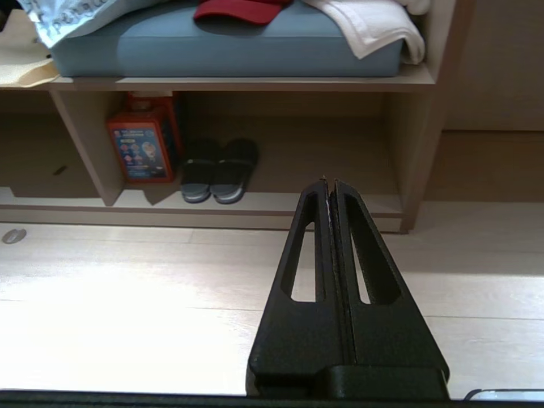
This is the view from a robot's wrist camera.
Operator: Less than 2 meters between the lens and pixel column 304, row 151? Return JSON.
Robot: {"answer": true}
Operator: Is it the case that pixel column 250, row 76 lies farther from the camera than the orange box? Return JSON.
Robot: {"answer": false}
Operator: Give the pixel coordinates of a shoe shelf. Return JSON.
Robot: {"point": [250, 209]}
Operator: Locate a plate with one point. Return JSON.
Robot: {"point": null}
